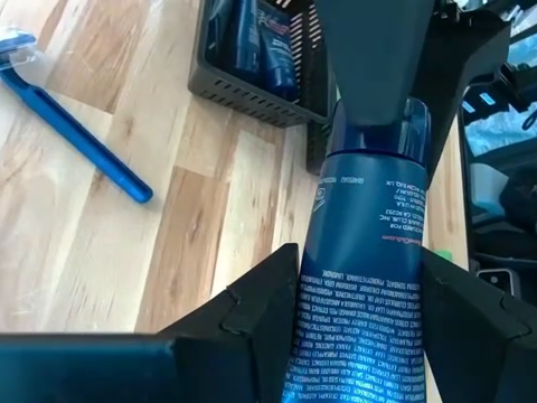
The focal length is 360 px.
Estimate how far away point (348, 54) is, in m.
0.09
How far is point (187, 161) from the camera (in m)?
0.26
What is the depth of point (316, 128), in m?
0.32
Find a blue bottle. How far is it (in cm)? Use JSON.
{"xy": [356, 356], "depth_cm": 8.4}
